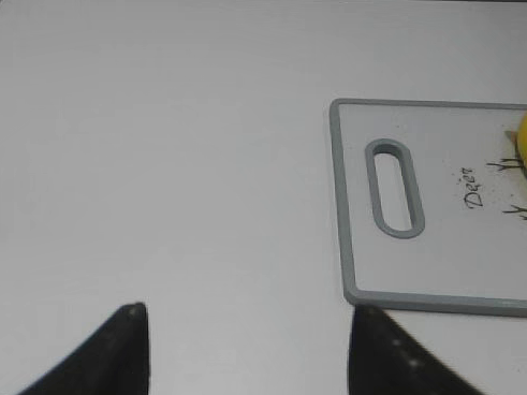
| true width of the handle at pixel (384, 146) | 0.04 m |
| distance camera to the handle at pixel (384, 146) | 0.48 m |
